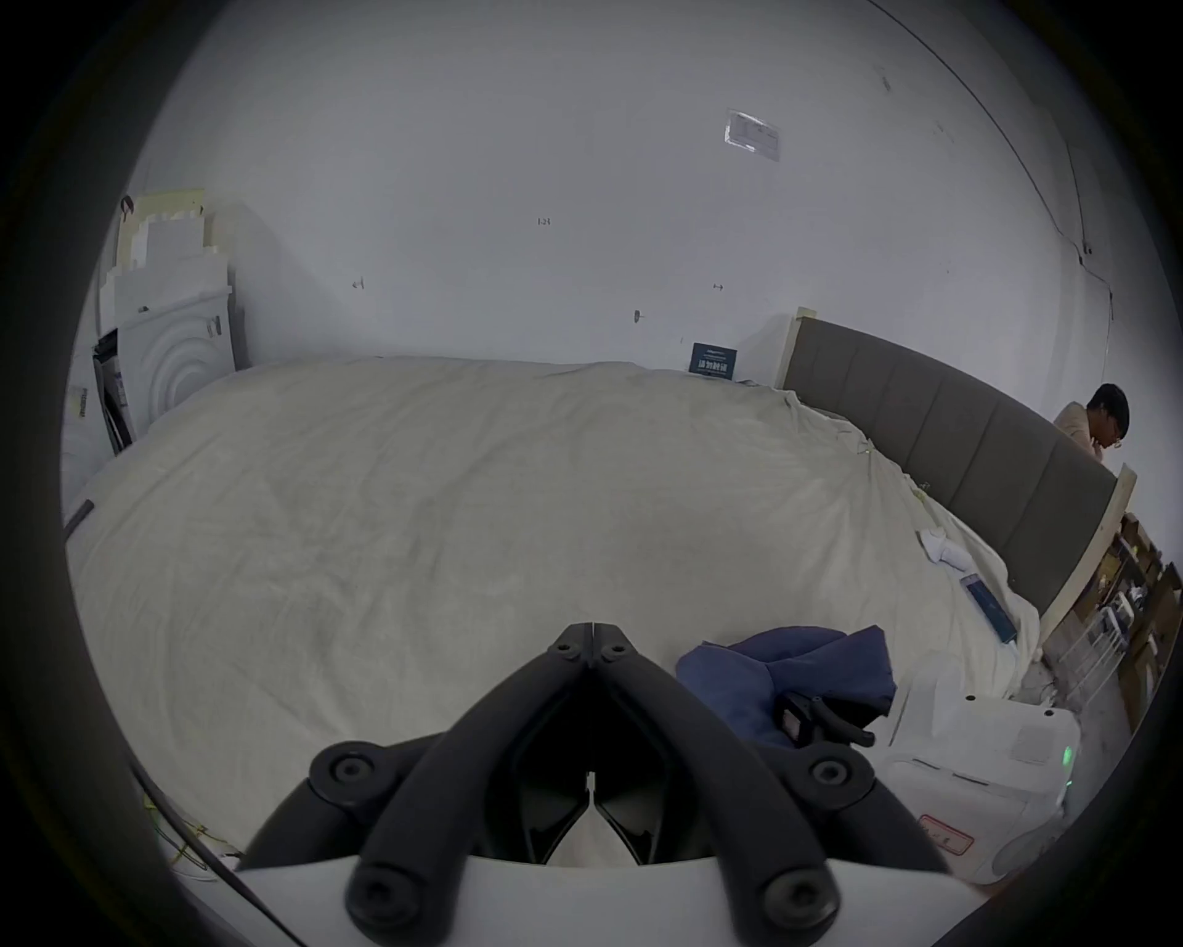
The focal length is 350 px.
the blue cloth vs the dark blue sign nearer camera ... The blue cloth
